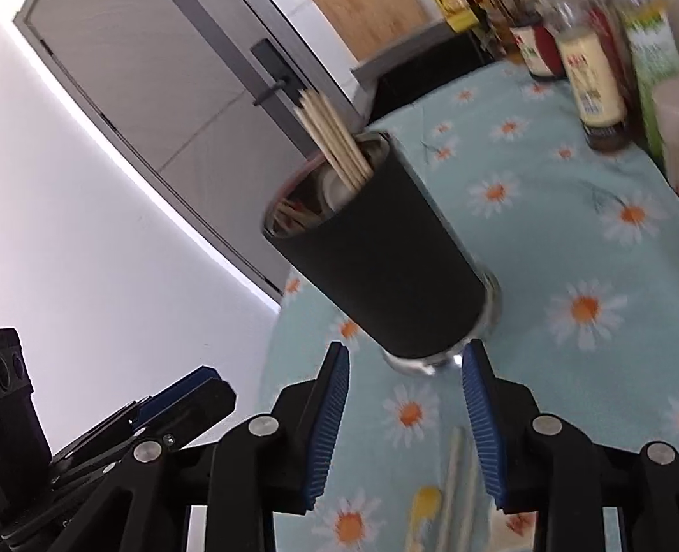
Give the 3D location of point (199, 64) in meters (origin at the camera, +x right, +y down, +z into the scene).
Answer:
(-0.522, -0.728, 1.178)

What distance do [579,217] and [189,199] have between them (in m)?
1.614

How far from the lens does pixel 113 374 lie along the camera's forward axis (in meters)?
1.258

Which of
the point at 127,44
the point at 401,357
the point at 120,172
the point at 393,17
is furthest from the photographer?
the point at 120,172

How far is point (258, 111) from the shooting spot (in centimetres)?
129.2

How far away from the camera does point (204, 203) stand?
63.92 inches

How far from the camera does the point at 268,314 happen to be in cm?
201.5

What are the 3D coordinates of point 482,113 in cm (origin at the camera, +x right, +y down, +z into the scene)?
(20.7, -24.3, 51.8)

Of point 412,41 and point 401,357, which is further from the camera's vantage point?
point 412,41

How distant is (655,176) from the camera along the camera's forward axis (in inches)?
9.84

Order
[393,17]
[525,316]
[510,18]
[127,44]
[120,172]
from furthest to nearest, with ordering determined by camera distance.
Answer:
1. [120,172]
2. [127,44]
3. [393,17]
4. [510,18]
5. [525,316]

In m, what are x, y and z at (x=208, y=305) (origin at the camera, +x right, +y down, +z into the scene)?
(-0.604, 0.138, 1.732)

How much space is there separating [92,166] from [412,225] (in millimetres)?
1646

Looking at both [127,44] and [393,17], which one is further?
[127,44]

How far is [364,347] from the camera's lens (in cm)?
37.3

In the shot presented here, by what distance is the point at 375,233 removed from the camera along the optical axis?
22.6cm

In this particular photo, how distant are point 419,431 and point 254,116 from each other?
1295 millimetres

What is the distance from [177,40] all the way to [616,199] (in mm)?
1401

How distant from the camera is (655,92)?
0.192 m

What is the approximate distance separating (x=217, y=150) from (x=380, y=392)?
1.352 m

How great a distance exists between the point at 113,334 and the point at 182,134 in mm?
810

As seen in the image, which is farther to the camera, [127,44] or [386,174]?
[127,44]

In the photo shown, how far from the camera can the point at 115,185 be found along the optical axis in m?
1.466
